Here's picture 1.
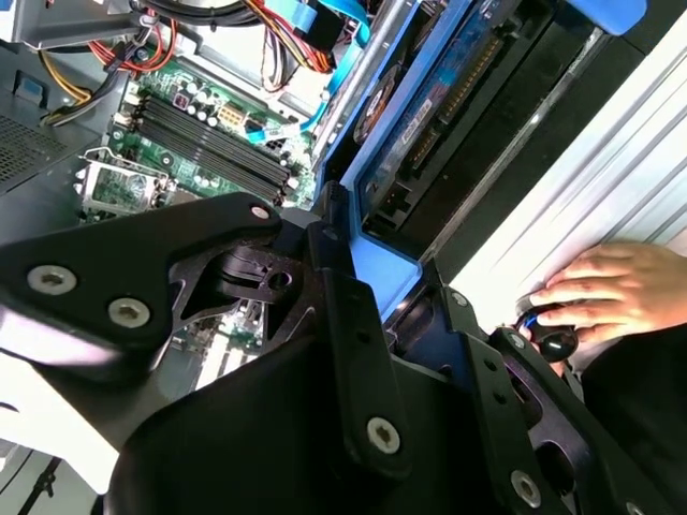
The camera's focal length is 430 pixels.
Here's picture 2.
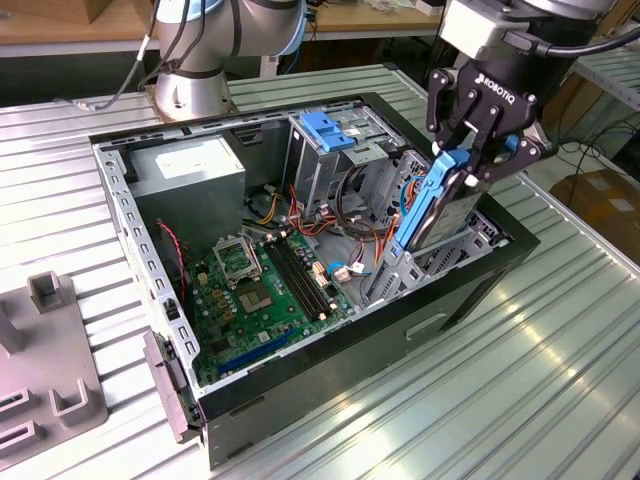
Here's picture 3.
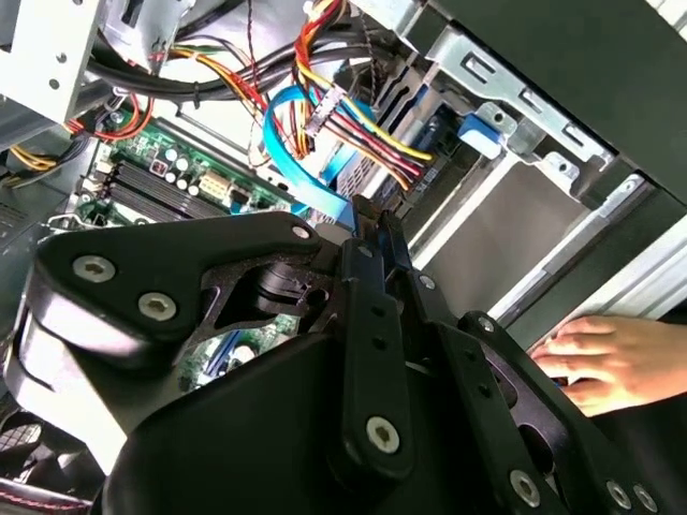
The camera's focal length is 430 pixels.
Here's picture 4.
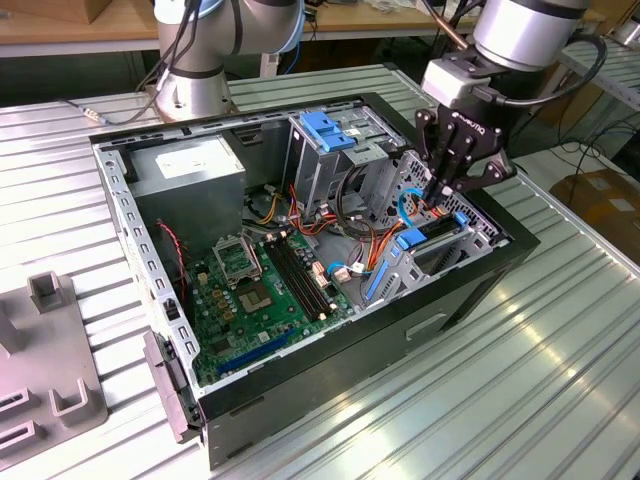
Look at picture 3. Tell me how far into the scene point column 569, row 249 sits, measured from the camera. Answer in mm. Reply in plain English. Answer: The camera sees point column 569, row 249 at a depth of 181 millimetres.
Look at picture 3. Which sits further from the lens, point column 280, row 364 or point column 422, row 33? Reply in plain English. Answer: Of point column 422, row 33 and point column 280, row 364, the more distant from the viewpoint is point column 422, row 33.
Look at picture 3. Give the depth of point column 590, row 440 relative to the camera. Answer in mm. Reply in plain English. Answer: From the lens, point column 590, row 440 is about 90 millimetres away.
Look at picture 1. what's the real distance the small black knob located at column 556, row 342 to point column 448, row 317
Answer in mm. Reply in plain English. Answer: The vector from the small black knob located at column 556, row 342 to point column 448, row 317 has a length of 383 millimetres.
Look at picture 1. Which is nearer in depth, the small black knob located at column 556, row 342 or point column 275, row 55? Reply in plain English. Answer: From the camera's viewpoint, the closer of the small black knob located at column 556, row 342 and point column 275, row 55 is point column 275, row 55.
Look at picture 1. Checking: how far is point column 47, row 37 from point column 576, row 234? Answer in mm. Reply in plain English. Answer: A straight line from point column 47, row 37 to point column 576, row 234 would be 454 millimetres long.
